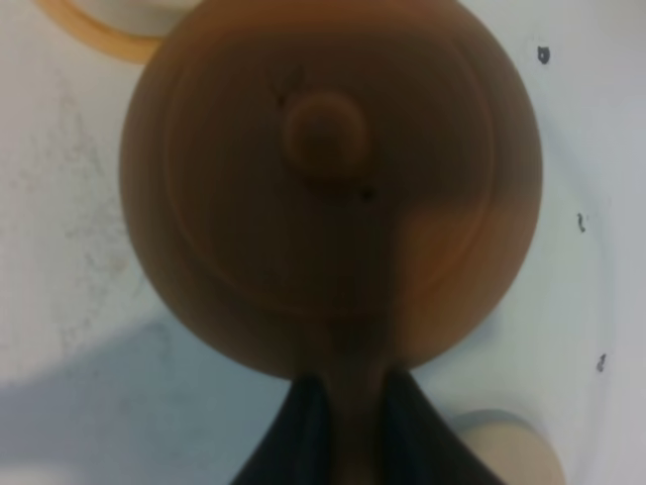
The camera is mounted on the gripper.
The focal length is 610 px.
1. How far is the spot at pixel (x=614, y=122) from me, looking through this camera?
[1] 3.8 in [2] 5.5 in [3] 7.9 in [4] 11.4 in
[4] 11.4 in
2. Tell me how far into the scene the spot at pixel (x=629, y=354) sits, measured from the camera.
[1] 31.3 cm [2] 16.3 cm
[1] 31.3 cm
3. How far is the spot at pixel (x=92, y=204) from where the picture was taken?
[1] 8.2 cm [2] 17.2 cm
[2] 17.2 cm
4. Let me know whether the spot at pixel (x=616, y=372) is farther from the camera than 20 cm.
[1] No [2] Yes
[2] Yes
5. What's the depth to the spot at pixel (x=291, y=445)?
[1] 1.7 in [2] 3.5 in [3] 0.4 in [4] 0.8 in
[2] 3.5 in
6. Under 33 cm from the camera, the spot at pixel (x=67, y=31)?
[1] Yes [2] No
[1] Yes
